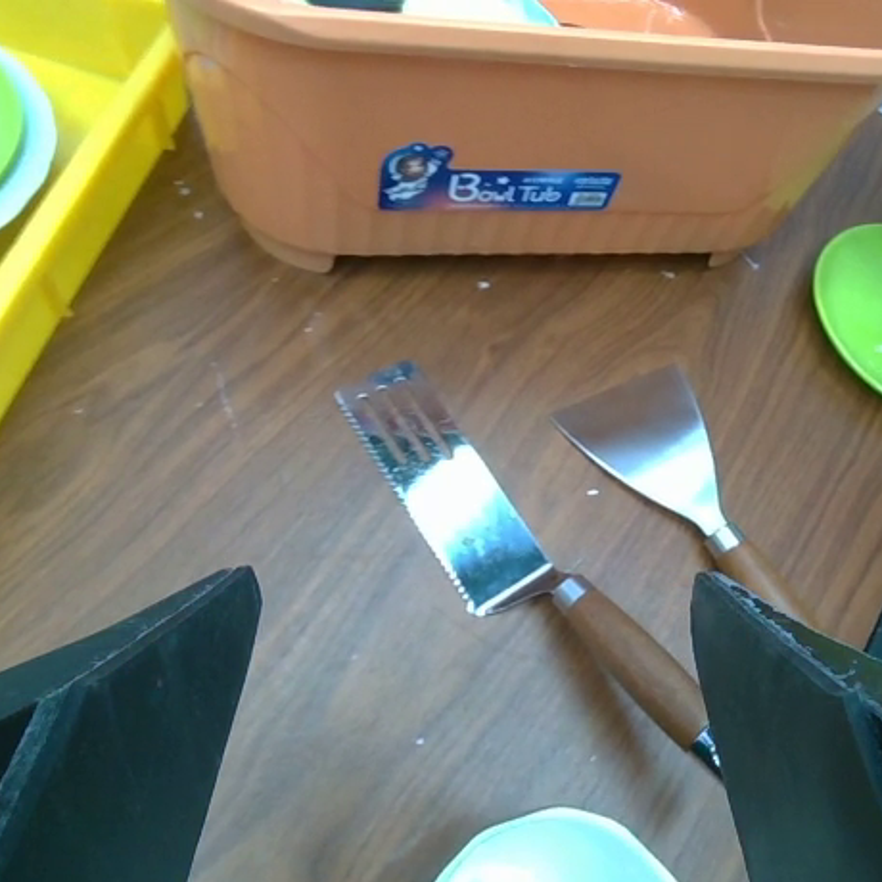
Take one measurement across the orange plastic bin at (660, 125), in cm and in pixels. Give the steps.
Real size ≈ 31.1 cm
Edge pixels: (206, 135), (848, 135)
Size in pixels = 848 - 206 = 642 px
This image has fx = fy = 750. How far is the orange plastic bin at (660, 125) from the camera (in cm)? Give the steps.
Distance = focal length × real size / size in pixels = 750 × 31.1 / 642 = 36.3 cm
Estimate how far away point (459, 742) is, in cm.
32.8
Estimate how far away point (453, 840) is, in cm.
31.1
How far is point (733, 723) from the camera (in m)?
0.121
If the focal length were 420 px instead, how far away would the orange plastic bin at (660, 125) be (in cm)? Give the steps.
Distance = focal length × real size / size in pixels = 420 × 31.1 / 642 = 20.3 cm
